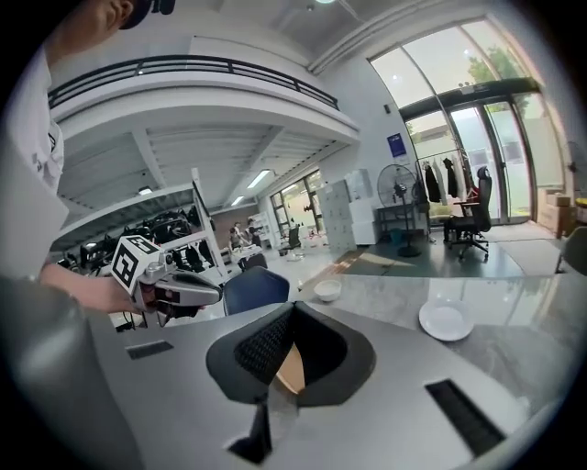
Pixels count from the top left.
- nearer of pixel (330, 243) and pixel (251, 288): pixel (251, 288)
- pixel (229, 200) z distance from camera (m): 4.51
- pixel (343, 164) distance to camera (m): 3.21
- extra camera distance pixel (352, 153) compared to pixel (278, 300) (m): 2.10
- pixel (404, 193) range from camera (m): 1.76
